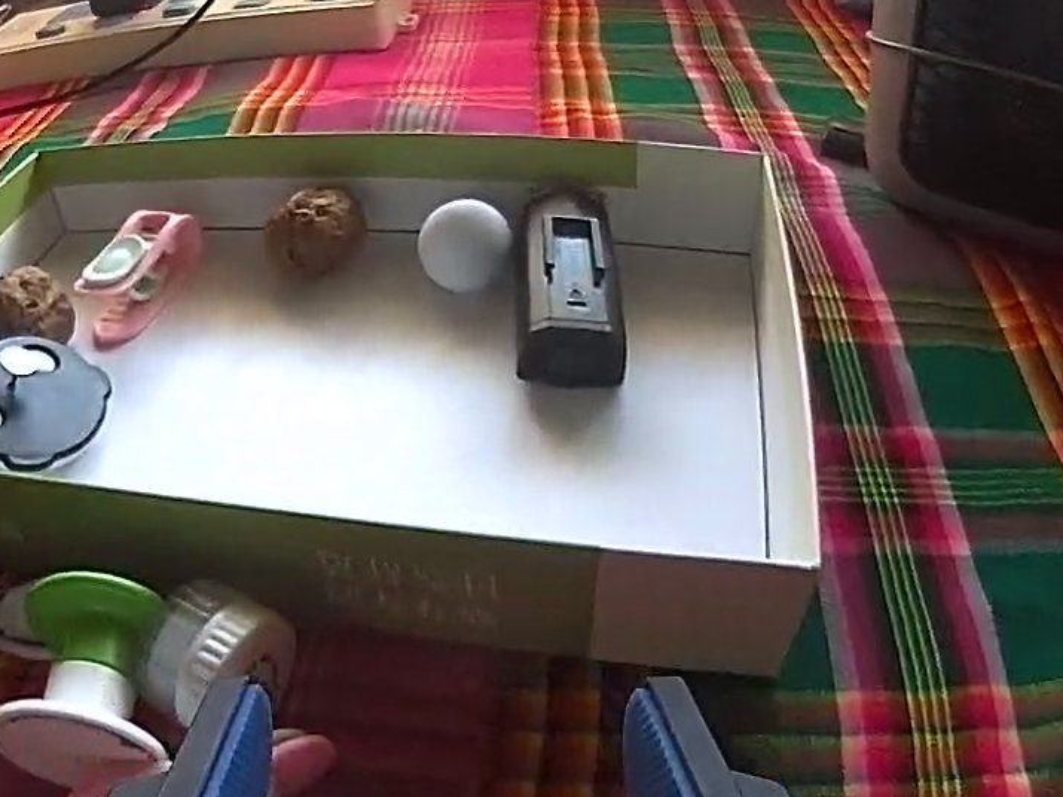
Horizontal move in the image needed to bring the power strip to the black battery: right.
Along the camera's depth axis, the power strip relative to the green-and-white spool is farther.
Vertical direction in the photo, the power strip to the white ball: down.
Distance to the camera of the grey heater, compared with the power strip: closer.
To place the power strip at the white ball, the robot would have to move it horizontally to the right in the image.
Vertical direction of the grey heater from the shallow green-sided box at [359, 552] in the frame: up
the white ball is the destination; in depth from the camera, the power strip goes closer
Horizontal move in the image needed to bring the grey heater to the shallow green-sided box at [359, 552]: left.
